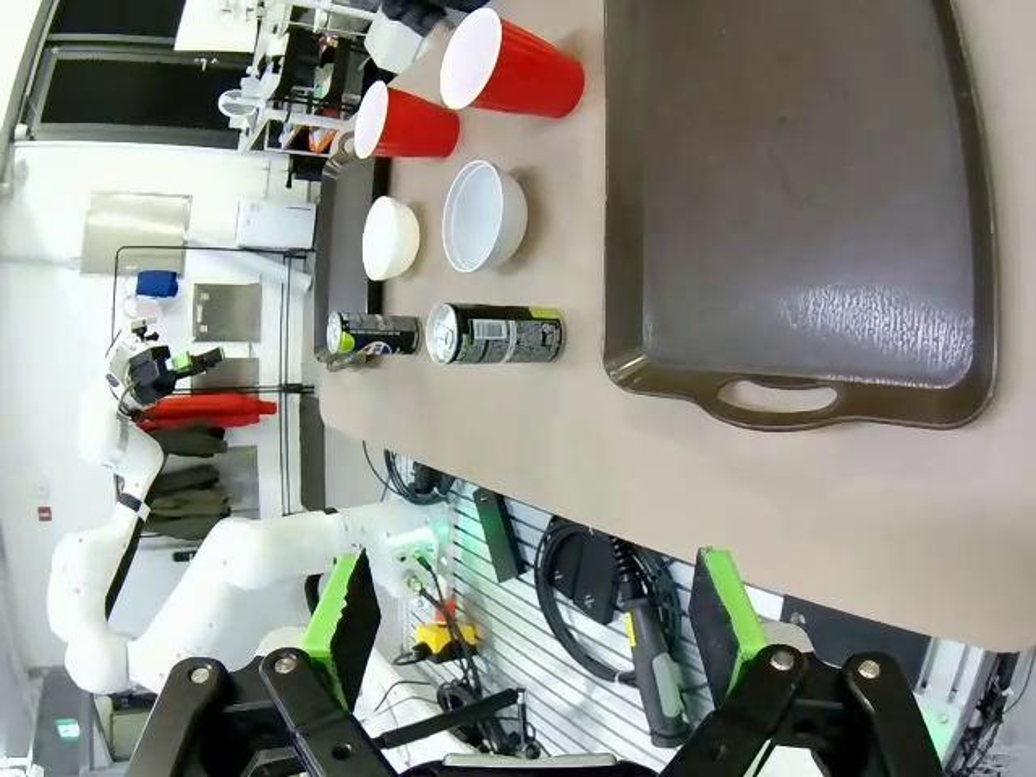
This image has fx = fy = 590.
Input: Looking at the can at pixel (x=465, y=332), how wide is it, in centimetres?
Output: about 4.7 centimetres
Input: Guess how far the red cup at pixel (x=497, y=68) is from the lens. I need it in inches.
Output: about 16.7 inches
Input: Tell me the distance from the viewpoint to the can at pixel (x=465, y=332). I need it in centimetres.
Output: about 46.3 centimetres
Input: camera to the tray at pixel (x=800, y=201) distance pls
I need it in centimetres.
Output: about 33.2 centimetres
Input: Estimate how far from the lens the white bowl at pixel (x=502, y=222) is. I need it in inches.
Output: about 20.6 inches
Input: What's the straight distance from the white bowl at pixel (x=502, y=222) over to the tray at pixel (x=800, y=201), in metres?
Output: about 0.277 metres
